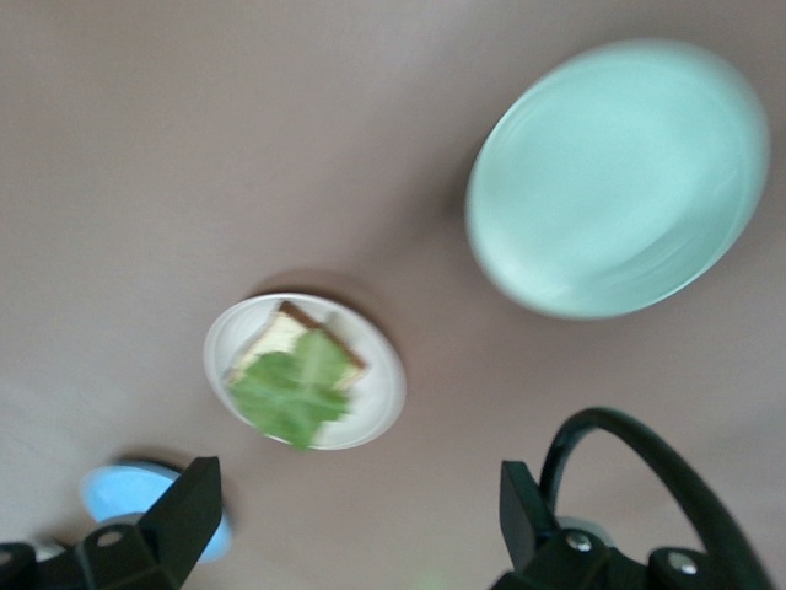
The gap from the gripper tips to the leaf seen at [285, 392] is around 0.35 metres.
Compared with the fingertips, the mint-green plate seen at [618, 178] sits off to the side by 0.18 metres right.
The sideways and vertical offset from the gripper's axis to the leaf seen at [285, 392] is 0.10 metres left and 0.08 metres down.
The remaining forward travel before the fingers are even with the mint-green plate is 0.21 metres.
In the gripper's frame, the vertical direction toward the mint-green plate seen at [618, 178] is up.
